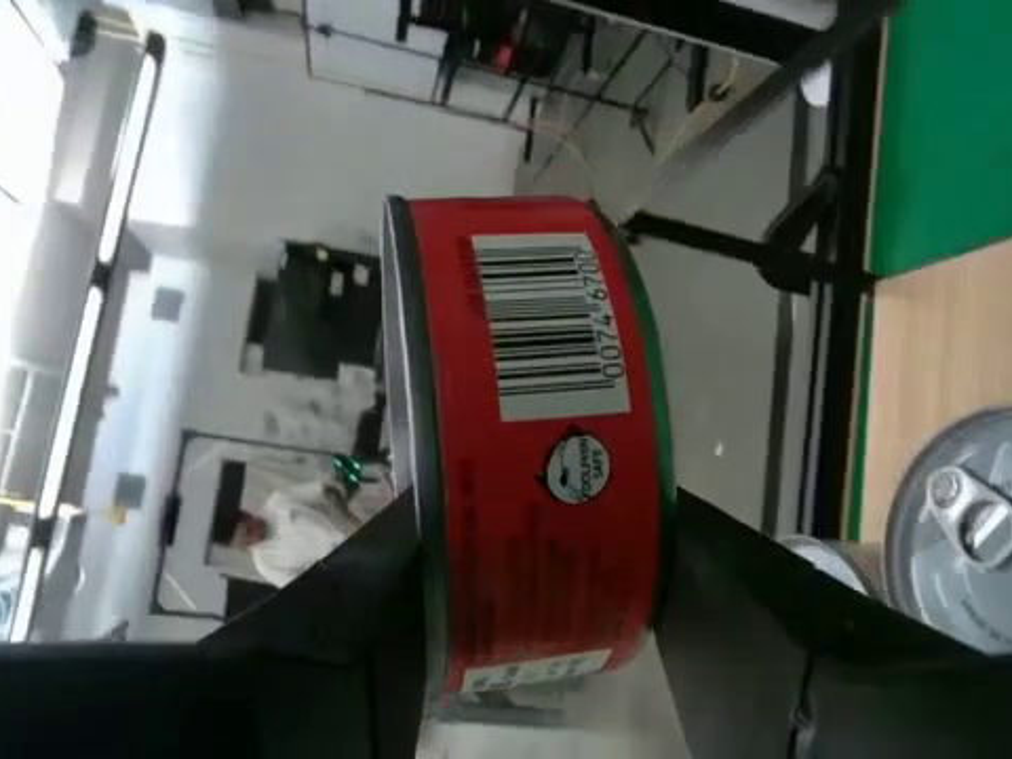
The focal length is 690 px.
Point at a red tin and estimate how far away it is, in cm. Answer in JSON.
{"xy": [526, 422], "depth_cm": 8.2}
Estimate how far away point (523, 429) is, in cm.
8.2
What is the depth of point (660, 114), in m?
2.84
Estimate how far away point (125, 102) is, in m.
3.62
